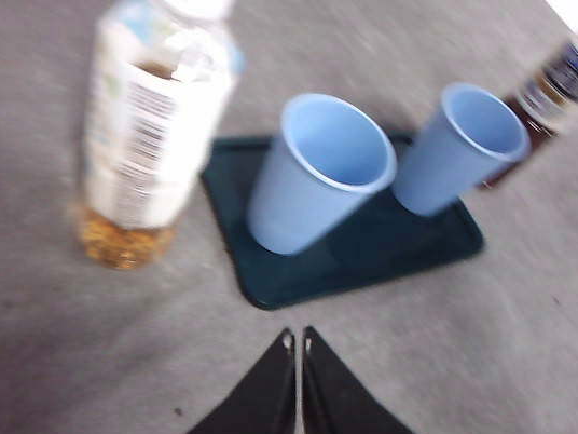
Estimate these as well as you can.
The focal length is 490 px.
Along the viewing direction, how far away is pixel (17, 156)? Use centimeters. Answer in JSON.
Answer: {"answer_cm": 35.5}
Estimate, in the real 3D scene, the distance from pixel (139, 296) to pixel (526, 367). Use centimeters. Answer in JSON.
Answer: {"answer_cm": 33.3}
Give me the depth of pixel (109, 182). Use centimeters. Answer in JSON.
Answer: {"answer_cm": 26.5}
depth from camera for pixel (233, 49)
Use centimeters. Answer in JSON.
Answer: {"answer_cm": 23.4}
Give the range difference of pixel (526, 367) relative to pixel (132, 62). Use centimeters. Answer in JSON.
Answer: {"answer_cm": 21.6}
How far away does pixel (435, 418) sit from the point where this was shot? Use centimeters. Answer in JSON.
Answer: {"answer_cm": 36.3}
Checking: how far is pixel (139, 296) from my camera right now? Use centimeters. Answer in JSON.
Answer: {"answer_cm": 33.1}
